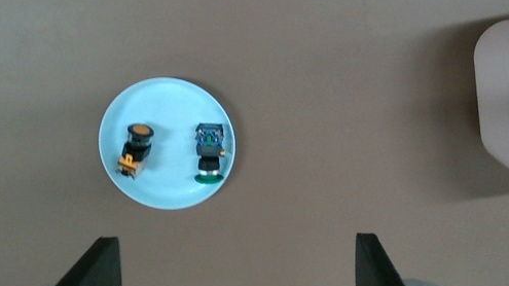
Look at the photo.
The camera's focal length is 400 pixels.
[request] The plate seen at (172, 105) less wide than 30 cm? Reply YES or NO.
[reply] YES
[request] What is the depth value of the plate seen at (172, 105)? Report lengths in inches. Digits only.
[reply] 21.4
